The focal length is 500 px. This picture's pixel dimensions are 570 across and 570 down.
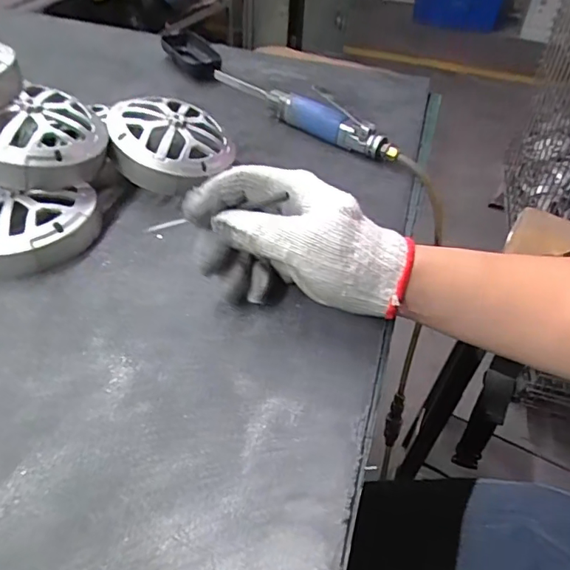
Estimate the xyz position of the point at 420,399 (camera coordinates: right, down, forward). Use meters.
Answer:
(0.292, 0.247, 1.084)

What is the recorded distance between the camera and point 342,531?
269 mm

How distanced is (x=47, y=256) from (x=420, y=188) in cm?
34.7

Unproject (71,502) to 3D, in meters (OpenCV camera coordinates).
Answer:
(-0.115, 0.117, 0.271)

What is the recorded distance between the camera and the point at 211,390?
329mm

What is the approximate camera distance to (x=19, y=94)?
41.6 centimetres

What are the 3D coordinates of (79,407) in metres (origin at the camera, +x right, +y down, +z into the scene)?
(-0.128, 0.076, 0.313)

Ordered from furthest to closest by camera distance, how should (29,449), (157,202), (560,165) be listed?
1. (560,165)
2. (157,202)
3. (29,449)

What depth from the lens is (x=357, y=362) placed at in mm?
356

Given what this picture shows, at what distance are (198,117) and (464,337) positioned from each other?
31.7 cm

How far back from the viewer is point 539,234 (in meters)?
0.675

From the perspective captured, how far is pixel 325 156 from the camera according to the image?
0.548 meters

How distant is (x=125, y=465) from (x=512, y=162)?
171.7 cm

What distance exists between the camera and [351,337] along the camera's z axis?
0.370 meters

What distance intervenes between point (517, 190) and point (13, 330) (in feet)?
5.173

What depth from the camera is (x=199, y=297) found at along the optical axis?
0.379m

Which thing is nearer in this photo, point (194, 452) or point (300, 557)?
point (300, 557)

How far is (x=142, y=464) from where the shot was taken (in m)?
0.290

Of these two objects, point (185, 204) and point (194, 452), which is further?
point (185, 204)

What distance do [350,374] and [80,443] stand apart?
0.176 meters

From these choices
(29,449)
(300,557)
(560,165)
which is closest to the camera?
(300,557)

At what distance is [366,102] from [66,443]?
53.1cm

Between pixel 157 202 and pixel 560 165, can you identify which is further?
pixel 560 165
